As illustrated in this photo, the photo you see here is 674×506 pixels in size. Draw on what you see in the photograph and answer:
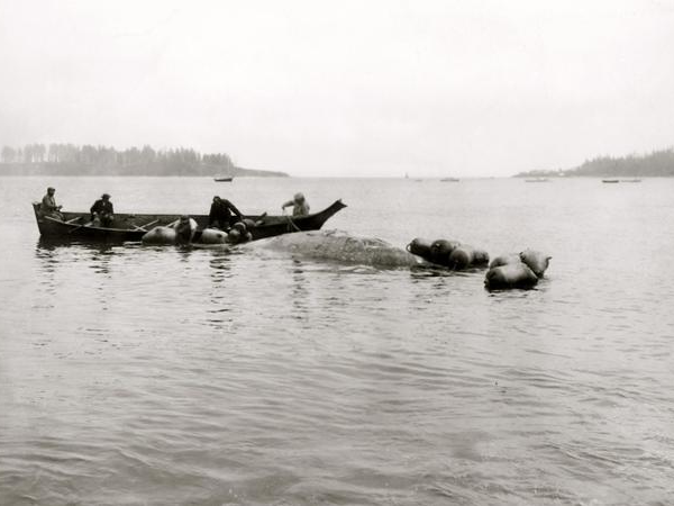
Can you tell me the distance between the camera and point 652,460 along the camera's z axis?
6339mm

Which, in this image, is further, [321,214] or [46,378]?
[321,214]

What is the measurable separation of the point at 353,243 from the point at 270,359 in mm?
13809

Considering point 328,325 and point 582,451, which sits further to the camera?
point 328,325

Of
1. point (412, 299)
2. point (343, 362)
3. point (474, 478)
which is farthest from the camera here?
point (412, 299)

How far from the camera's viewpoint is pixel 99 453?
19.8ft

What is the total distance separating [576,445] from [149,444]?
3957 millimetres

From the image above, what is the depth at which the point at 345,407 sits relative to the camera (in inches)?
300

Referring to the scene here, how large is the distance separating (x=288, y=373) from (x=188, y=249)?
64.7 ft

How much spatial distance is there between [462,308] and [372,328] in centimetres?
340

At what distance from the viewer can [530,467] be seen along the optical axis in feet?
19.8

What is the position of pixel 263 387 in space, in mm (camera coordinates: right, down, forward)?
(-886, 1614, 8394)

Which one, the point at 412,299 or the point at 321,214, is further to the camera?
the point at 321,214

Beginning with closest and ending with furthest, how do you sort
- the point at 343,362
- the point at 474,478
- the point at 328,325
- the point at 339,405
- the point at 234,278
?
the point at 474,478 < the point at 339,405 < the point at 343,362 < the point at 328,325 < the point at 234,278

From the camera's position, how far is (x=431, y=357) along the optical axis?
10.3 m

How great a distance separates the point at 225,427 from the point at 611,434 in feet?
12.5

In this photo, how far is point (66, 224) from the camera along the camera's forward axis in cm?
3047

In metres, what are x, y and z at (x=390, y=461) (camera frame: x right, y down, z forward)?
(0.46, 1.79, 6.05)

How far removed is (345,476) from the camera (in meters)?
5.72

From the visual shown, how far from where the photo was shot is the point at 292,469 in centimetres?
583

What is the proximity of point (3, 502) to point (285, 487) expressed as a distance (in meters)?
2.09

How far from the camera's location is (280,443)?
6461mm

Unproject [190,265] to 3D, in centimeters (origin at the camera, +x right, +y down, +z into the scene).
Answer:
(-471, 42, 2233)
